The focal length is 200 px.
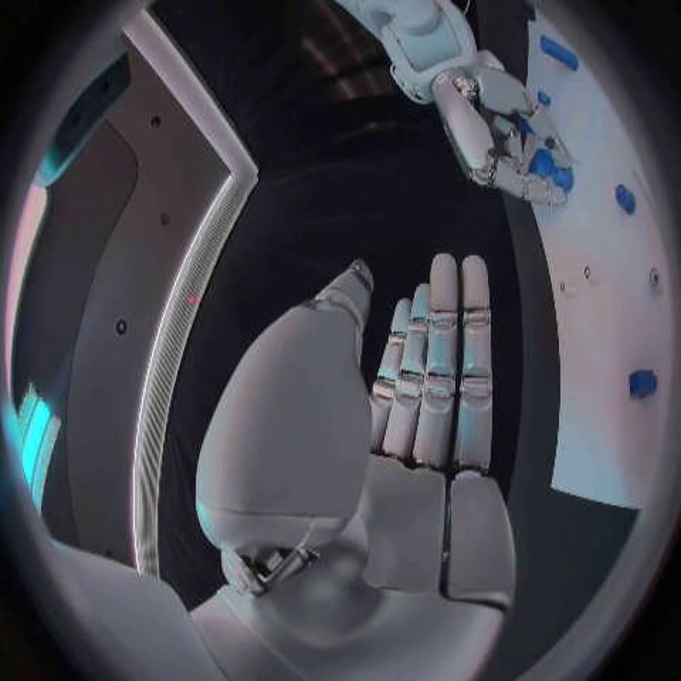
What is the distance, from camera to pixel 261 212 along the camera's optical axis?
110.4 cm

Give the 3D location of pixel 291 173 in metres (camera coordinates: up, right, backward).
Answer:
(0.927, -0.364, -1.114)

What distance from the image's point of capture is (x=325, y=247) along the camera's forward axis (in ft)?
2.531

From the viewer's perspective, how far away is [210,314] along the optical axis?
99.9 cm

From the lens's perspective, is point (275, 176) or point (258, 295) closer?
point (258, 295)

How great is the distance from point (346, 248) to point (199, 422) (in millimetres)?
998

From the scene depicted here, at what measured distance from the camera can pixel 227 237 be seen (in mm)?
1204

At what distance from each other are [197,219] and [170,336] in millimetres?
684

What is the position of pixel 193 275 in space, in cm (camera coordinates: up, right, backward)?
(35.8, -102.5, -104.9)

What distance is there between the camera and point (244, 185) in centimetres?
124.7

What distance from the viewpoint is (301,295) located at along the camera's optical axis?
75.2 centimetres

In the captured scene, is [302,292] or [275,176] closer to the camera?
[302,292]

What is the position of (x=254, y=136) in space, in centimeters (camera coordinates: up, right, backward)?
(126.2, -69.0, -106.7)

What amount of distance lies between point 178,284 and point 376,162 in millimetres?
1344

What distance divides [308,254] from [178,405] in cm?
109.8

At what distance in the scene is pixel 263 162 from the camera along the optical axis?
4.187 feet

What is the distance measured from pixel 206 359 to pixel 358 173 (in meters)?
1.124

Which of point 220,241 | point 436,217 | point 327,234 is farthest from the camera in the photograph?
point 220,241

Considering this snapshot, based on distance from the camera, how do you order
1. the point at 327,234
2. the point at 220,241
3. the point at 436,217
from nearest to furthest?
the point at 436,217, the point at 327,234, the point at 220,241

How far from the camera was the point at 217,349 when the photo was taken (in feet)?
2.883

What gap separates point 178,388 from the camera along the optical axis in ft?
3.172

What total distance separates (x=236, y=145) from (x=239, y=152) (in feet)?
0.183
